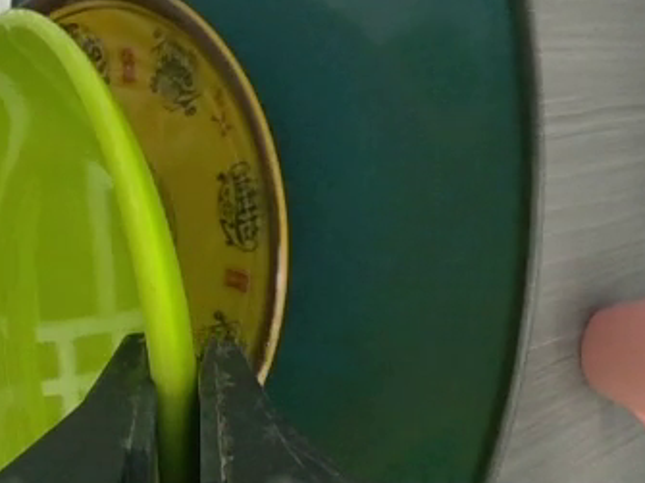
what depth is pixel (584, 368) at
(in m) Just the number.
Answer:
0.588
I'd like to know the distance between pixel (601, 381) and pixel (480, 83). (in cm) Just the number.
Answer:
44.1
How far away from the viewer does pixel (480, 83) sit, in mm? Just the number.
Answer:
184
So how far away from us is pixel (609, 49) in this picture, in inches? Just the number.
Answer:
23.8
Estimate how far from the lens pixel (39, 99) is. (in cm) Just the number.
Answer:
18.2
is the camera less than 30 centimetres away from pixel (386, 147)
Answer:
Yep
